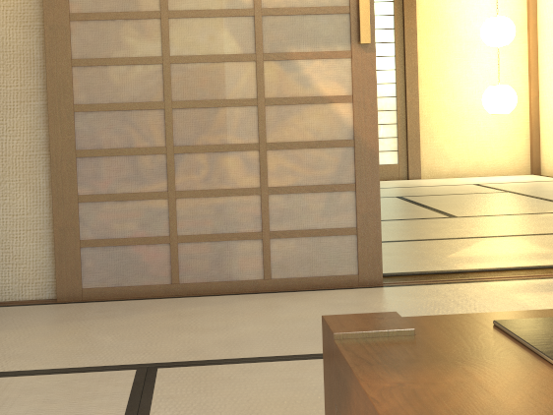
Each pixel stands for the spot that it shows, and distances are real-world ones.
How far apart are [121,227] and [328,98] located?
3.22 ft

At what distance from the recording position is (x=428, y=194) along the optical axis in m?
7.74

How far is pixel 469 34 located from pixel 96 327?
297 inches

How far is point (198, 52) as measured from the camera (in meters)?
3.47

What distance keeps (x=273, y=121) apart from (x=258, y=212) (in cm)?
38

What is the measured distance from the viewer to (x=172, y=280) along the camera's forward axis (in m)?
3.54

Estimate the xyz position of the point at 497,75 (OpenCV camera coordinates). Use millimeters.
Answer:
(2466, -1478, 9692)

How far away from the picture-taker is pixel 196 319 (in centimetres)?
310

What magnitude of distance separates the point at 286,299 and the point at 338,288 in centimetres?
28

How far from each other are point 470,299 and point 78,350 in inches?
56.8

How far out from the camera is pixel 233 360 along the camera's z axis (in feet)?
8.34

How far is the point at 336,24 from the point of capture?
3504 millimetres

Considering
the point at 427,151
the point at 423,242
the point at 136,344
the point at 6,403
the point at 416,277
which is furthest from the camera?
the point at 427,151

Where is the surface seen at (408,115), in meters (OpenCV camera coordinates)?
(1.46, -1.02, 9.59)

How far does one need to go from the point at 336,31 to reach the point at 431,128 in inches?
250

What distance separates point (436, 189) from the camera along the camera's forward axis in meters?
8.23

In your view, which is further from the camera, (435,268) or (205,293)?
(435,268)

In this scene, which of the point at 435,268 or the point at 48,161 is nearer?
the point at 48,161

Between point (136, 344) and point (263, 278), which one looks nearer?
point (136, 344)

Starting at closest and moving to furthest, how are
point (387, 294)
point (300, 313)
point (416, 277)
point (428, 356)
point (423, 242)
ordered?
point (428, 356), point (300, 313), point (387, 294), point (416, 277), point (423, 242)

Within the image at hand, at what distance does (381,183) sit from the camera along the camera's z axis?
9.23m

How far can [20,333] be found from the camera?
9.73 ft

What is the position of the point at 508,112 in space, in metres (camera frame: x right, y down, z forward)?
(2.43, -1.00, 9.11)
